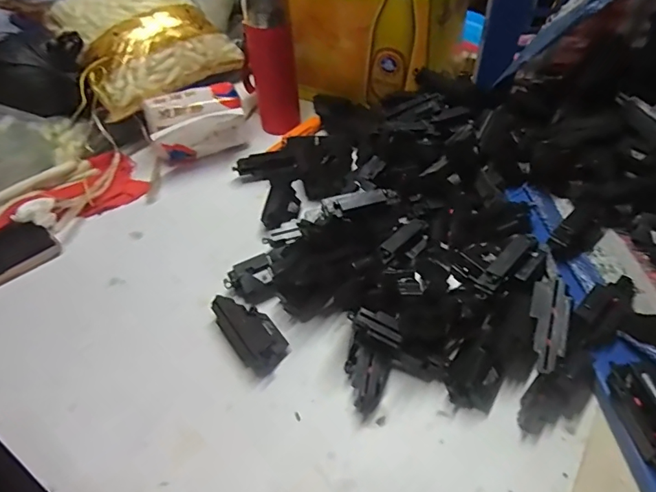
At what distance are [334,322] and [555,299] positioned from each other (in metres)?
0.24

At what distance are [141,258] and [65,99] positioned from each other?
271 mm

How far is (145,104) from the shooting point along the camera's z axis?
2.289ft

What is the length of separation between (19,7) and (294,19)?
398mm

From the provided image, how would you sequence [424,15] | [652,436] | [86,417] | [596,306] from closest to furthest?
[652,436], [596,306], [86,417], [424,15]

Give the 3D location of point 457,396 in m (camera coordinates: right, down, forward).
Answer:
(0.121, 0.139, 0.435)

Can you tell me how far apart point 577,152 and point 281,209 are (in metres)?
0.41

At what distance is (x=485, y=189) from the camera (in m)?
0.61

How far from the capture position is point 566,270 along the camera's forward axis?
1.688 feet

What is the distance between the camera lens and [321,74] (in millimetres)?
804

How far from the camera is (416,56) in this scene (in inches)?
28.15

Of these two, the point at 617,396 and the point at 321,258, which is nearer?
the point at 617,396

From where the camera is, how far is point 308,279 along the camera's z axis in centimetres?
50.2

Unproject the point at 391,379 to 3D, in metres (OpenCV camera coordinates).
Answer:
(0.065, 0.131, 0.472)

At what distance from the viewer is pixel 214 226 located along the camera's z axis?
0.65 meters

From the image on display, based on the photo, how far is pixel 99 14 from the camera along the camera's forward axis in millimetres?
738

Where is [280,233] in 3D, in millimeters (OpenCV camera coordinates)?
(-55, -16, 589)

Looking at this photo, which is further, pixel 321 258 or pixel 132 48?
pixel 132 48

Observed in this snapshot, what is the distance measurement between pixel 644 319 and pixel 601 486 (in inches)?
6.63

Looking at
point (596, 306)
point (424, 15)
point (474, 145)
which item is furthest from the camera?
point (424, 15)

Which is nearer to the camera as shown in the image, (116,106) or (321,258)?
(321,258)

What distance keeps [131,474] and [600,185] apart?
1.949 ft

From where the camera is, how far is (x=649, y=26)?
642mm
